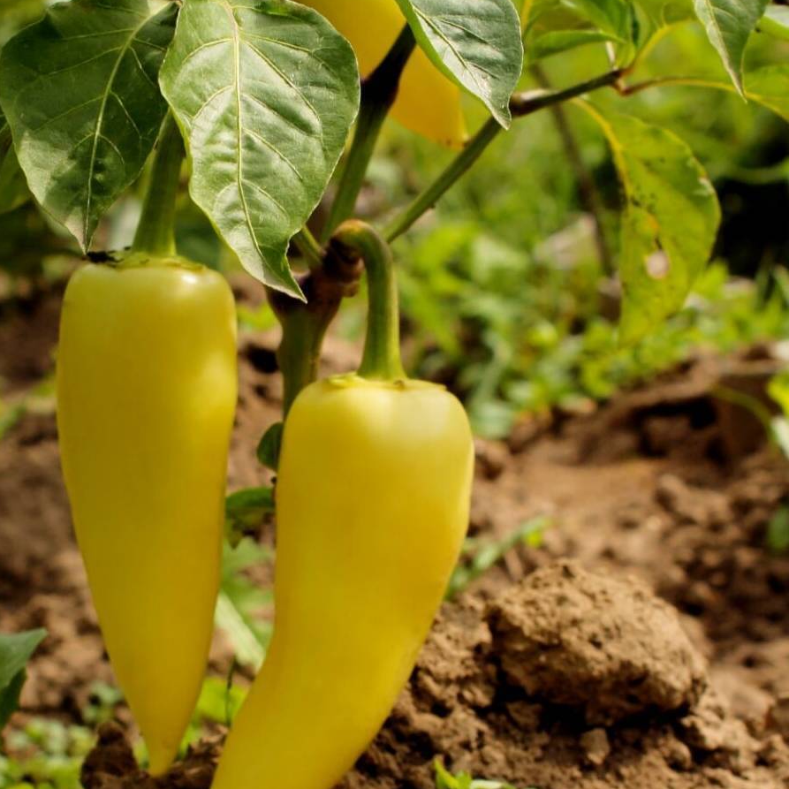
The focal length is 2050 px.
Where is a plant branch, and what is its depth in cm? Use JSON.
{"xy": [486, 141], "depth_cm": 54.3}
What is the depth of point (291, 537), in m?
0.510
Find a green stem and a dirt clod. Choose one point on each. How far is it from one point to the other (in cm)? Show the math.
Green stem: at (382, 102), depth ≈ 54.3 cm
Dirt clod: at (594, 645), depth ≈ 55.3 cm
Gap in the image plane ≈ 15.6 cm
Depth gap = 55.3 − 54.3 = 1.0 cm
Total distance = √(gap in the image plane² + depth gap²) = √(15.6² + 1.0²) = 15.6 cm
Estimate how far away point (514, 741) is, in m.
0.558
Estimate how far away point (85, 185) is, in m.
0.450
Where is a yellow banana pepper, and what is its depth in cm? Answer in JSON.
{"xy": [149, 467], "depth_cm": 50.9}
